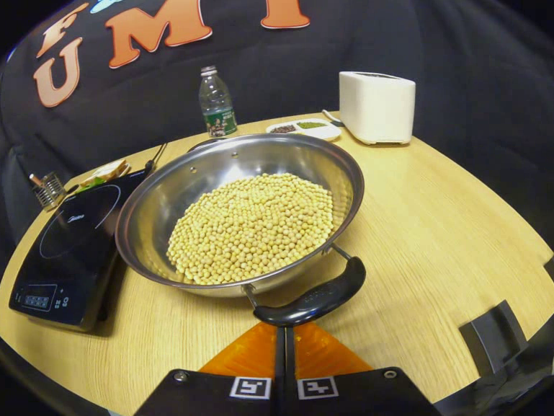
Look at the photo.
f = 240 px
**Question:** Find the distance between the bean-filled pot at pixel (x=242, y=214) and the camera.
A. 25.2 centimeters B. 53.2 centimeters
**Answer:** A.

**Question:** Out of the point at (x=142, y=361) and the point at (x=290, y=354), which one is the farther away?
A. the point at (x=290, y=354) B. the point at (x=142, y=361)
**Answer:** B.

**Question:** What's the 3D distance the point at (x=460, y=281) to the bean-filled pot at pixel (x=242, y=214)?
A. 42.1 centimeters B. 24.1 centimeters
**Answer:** B.

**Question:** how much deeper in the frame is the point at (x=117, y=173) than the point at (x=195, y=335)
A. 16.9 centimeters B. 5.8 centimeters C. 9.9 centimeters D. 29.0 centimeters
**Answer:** D.

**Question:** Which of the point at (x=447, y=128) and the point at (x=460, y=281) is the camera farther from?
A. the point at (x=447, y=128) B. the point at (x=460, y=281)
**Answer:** A.

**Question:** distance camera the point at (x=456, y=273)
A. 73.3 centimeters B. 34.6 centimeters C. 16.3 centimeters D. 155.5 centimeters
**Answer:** C.

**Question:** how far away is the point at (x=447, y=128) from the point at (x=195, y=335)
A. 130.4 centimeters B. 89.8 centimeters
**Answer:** B.

